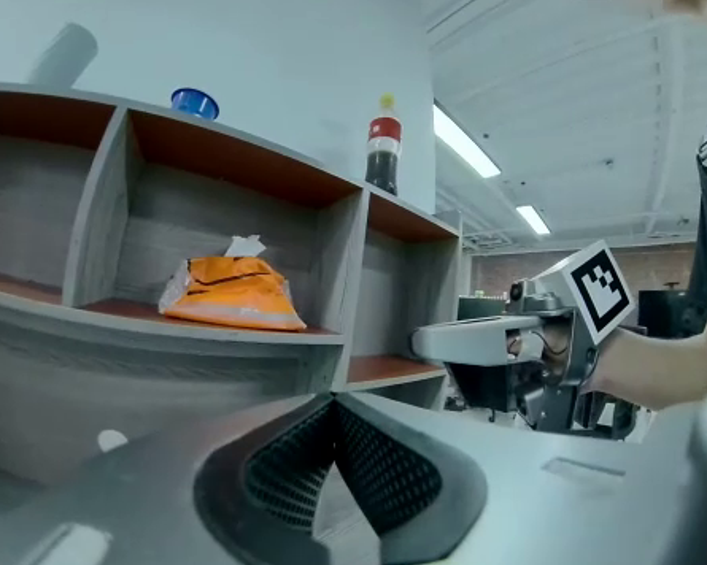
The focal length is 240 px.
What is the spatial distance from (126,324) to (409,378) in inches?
15.13

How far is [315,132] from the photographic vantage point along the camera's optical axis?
42.3 cm

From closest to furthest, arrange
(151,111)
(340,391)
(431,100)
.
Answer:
(151,111) → (340,391) → (431,100)

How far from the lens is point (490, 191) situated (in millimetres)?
3156

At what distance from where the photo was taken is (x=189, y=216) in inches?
11.75

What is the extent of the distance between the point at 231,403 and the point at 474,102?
257.7cm

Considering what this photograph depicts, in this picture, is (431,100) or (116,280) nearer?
(116,280)

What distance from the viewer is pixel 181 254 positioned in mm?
294

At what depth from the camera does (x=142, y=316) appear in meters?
0.183

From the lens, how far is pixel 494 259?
16.352ft

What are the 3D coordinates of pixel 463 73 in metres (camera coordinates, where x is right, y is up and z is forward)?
(0.883, 1.617, 1.439)

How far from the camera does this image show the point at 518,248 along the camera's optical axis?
456.6cm

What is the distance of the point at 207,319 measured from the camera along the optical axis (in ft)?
0.734

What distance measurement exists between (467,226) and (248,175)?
4.669 metres

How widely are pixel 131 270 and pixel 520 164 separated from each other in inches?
135.34

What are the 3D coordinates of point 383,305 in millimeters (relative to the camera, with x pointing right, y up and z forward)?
(66, -50, 518)

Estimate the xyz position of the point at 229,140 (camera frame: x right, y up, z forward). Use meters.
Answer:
(-0.136, 0.160, 0.223)

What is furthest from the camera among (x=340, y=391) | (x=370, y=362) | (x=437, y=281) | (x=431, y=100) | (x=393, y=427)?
(x=431, y=100)

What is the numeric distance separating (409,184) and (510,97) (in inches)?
79.60

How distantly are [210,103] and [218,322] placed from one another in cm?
29.2

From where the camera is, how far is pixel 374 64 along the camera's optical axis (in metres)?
0.522

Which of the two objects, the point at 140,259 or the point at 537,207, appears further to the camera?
the point at 537,207
